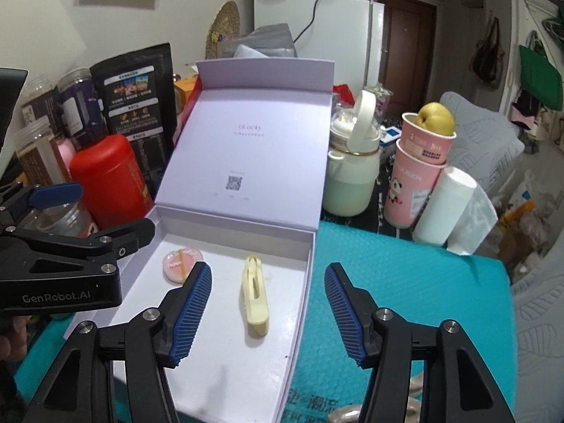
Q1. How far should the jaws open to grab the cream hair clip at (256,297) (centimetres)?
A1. 2.4 centimetres

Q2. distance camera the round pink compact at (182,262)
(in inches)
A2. 11.3 inches

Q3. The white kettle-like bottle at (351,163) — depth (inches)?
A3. 12.3 inches

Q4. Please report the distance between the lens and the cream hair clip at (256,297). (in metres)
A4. 0.234 metres

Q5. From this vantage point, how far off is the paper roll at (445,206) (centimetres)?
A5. 27.8 centimetres

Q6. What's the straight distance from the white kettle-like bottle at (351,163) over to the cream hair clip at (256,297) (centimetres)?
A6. 21.3 centimetres

